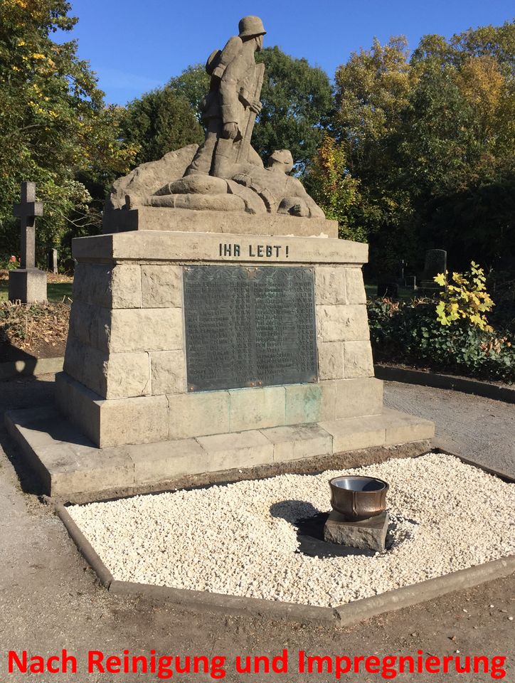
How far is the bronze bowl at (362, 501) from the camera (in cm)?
382.6
